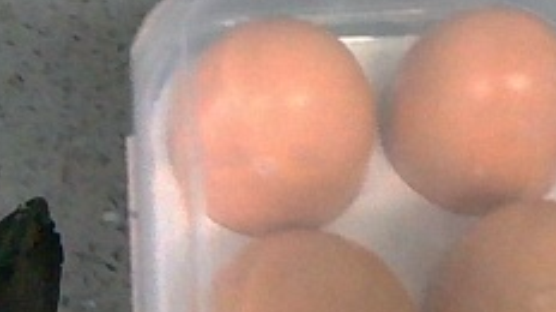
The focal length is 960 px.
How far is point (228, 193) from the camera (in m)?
0.167
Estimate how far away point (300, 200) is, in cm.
17.1
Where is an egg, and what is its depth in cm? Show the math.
Position in the image: (272, 135)
Edge pixels: (260, 19), (281, 227)
Size in pixels = sqrt((281 - 260)^2 + (227 - 19)^2) = 209 px
Actual size ≈ 3.9 cm
Distance = focal length * actual size / size in pixels = 960 * 3.9 / 209 = 17.9 cm
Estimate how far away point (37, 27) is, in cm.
24.6
